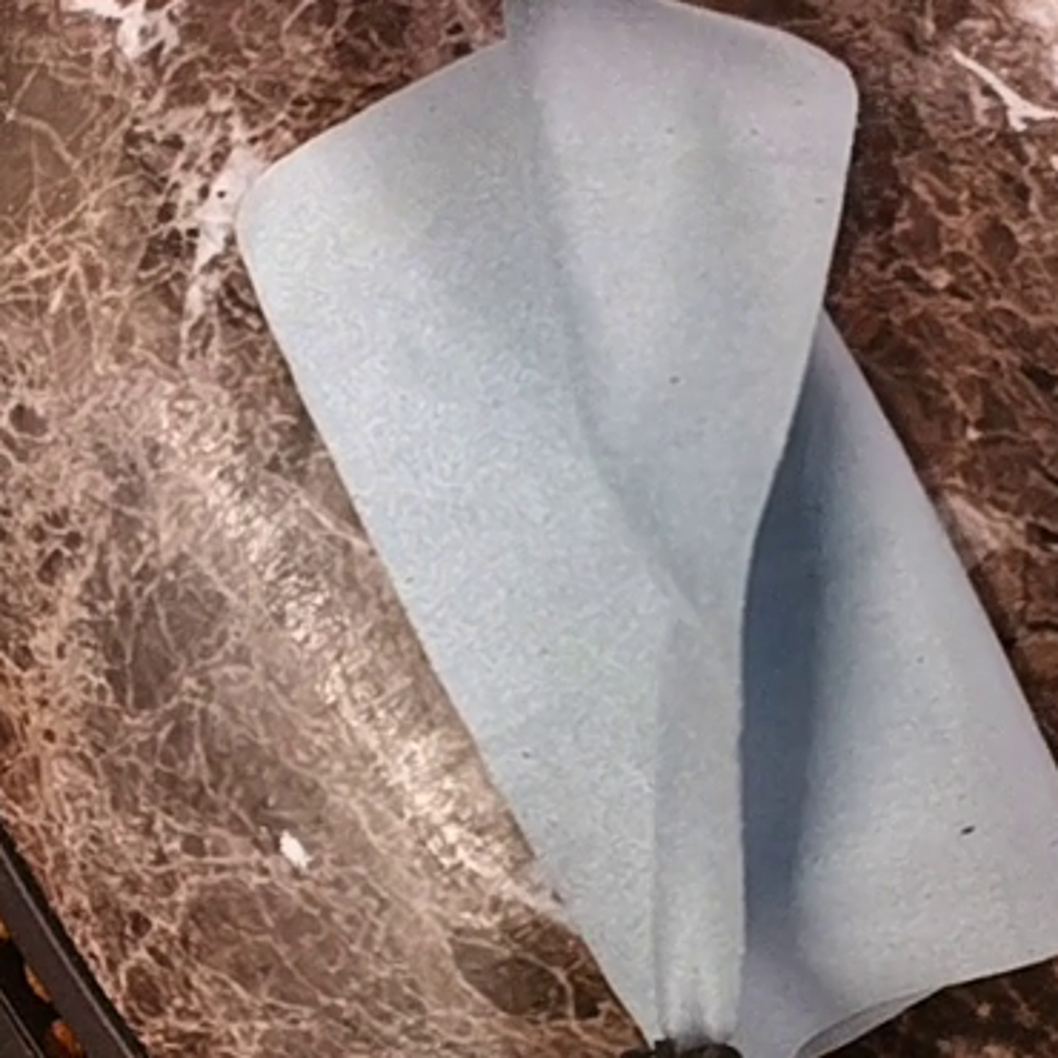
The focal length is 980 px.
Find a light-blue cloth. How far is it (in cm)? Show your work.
Location: (664, 547)
Edges: (419, 633), (878, 413)
Apparent span = √((878 - 419)² + (633 - 413)²) = 509 px
Physical span ≈ 6.2 cm
Depth = focal length × physical span / apparent span = 980 × 6.2 / 509 = 11.9 cm
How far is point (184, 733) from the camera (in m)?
0.119
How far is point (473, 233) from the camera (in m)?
0.119
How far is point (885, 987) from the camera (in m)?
0.112
